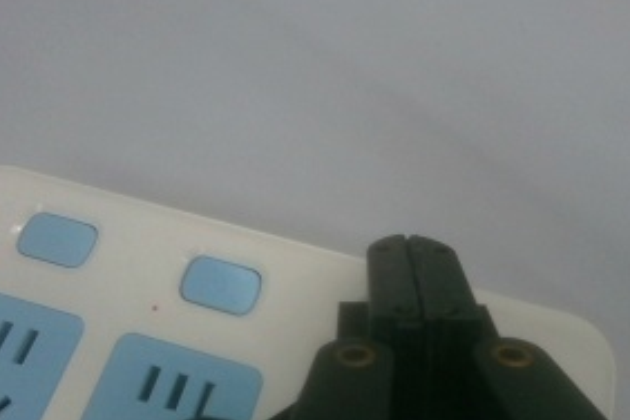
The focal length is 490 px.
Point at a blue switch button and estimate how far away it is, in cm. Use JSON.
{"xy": [56, 240], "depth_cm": 11.6}
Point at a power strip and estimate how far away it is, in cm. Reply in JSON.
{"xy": [106, 318], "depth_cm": 10.9}
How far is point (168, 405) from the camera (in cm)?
10.3
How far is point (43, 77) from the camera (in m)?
0.168
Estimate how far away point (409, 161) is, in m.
0.160
